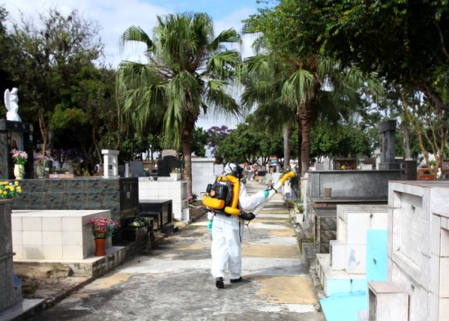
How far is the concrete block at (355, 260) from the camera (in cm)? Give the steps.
Endpoints: (355, 244), (355, 273)
Physical size: about 35.9 cm
Size in the image = 273 - 244 = 29 px
Focal length: about 460 px
Depth = focal length * physical size / size in the image = 460 * 35.9 / 29 = 569.4 cm
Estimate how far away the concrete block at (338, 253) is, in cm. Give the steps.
Endpoints: (337, 240), (337, 270)
Physical size: about 37.0 cm
Size in the image = 270 - 240 = 30 px
Depth = focal length * physical size / size in the image = 460 * 37.0 / 30 = 567.3 cm
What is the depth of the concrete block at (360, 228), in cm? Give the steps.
Endpoints: (358, 212), (358, 244)
Physical size: about 37.9 cm
Size in the image = 244 - 212 = 32 px
Depth = focal length * physical size / size in the image = 460 * 37.9 / 32 = 544.8 cm
